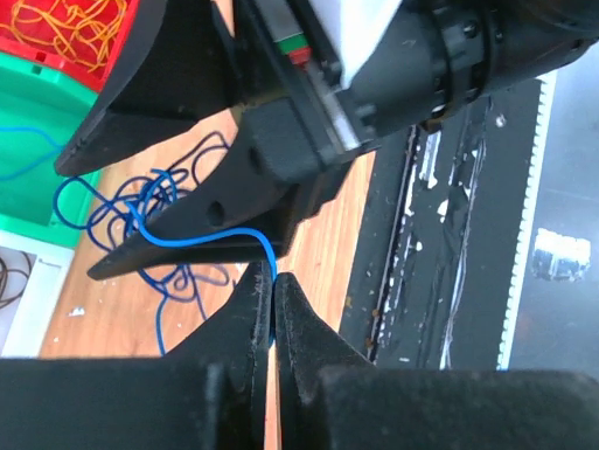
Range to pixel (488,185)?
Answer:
19.5 inches.
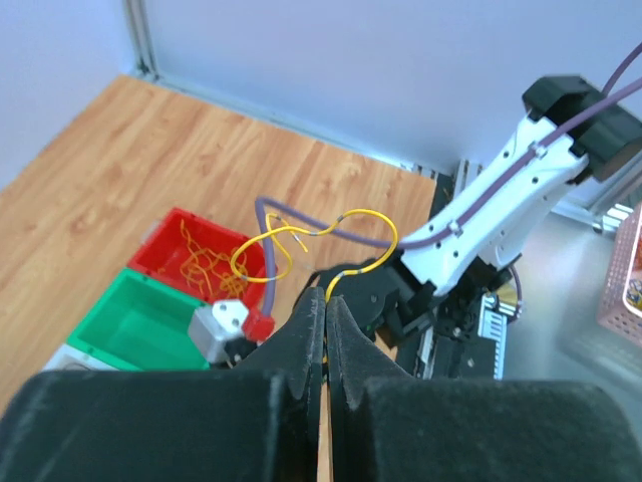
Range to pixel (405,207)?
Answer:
32.7 inches.
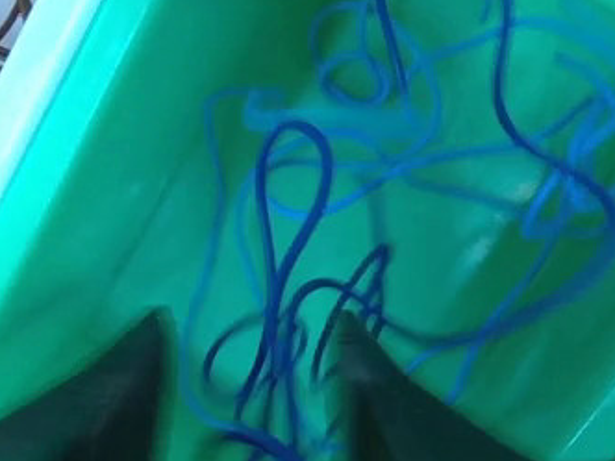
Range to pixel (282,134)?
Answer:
8.5 inches.
